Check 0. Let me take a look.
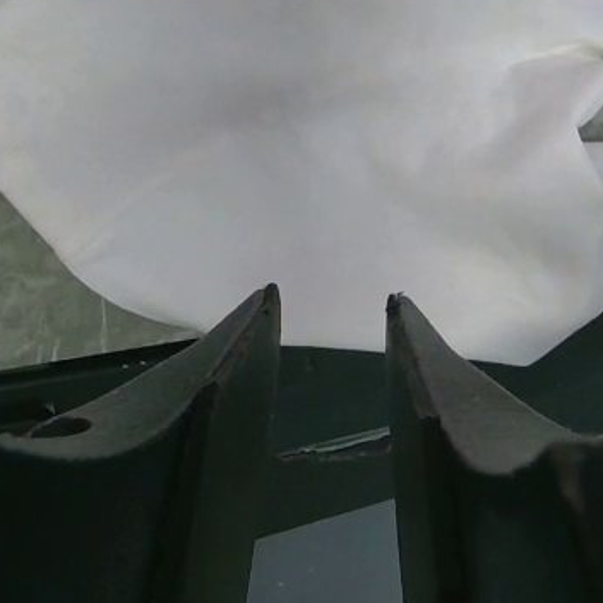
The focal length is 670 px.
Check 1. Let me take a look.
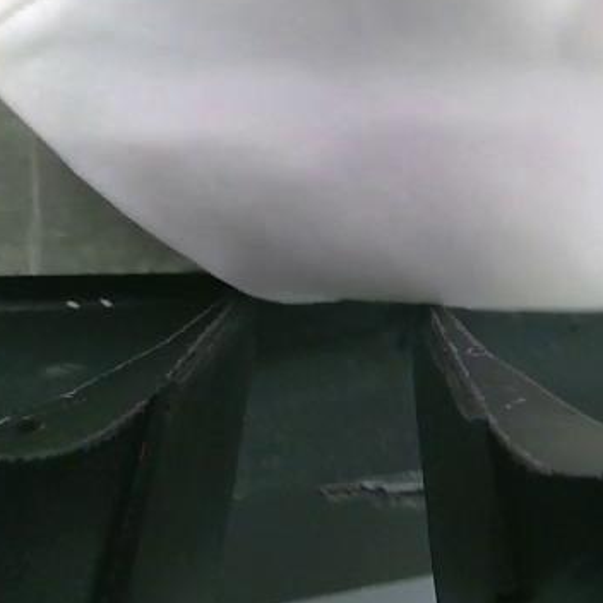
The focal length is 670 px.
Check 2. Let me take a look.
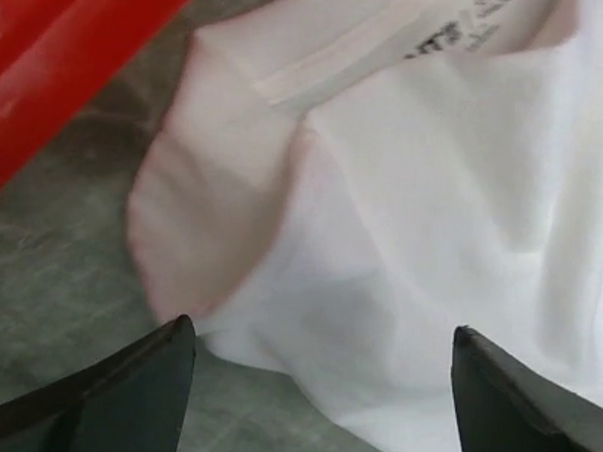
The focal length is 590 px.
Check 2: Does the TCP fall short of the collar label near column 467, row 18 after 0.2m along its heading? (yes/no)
no
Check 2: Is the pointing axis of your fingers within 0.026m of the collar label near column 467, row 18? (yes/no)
no
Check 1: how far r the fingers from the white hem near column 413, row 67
about 0.055m
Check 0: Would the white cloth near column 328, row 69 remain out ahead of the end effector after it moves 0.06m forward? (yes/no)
yes
